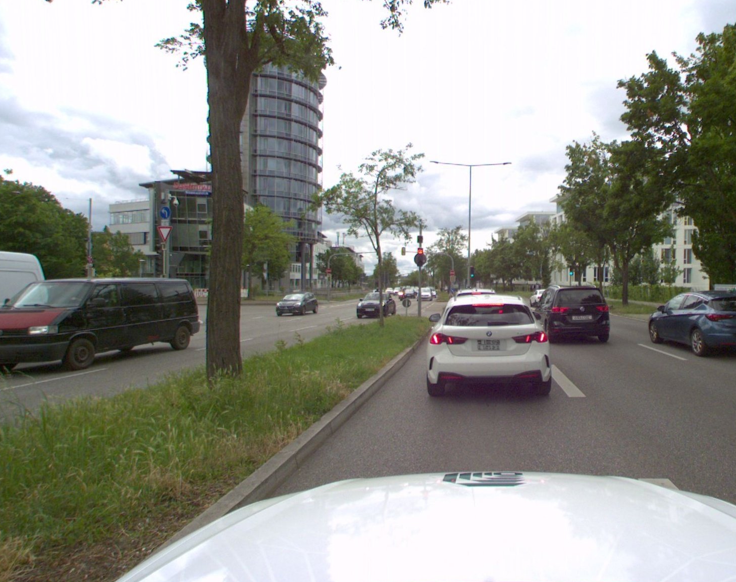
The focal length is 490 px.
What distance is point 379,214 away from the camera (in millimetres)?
15419

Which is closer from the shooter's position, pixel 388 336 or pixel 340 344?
pixel 340 344

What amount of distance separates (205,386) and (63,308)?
7.06m

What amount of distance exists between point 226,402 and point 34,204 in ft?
204

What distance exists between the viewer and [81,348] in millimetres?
11580

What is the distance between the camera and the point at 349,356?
9905 mm

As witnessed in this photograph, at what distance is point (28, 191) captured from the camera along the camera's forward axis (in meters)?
57.9

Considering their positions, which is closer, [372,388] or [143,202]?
[372,388]

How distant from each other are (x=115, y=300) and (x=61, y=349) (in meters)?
1.62

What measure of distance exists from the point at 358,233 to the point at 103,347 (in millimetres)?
8596

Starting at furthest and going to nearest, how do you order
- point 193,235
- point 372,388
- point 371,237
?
point 193,235, point 371,237, point 372,388

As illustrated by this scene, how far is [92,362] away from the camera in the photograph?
12.0 metres

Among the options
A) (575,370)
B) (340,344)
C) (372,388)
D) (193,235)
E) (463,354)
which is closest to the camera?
(463,354)

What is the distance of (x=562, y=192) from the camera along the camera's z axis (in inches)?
1239

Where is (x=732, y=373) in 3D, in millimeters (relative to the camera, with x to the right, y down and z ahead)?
(6307, 1426, 7329)

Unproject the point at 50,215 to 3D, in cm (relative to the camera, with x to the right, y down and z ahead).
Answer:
(-3430, -837, 6414)

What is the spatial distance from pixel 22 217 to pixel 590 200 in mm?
53689

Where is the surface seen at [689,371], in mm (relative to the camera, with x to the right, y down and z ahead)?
(5735, 1439, 7728)

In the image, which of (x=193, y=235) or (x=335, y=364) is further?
(x=193, y=235)

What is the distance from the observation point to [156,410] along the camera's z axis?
17.7 feet

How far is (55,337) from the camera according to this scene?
11.6 metres

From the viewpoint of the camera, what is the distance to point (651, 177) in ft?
58.1

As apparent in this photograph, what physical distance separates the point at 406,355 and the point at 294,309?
75.0ft
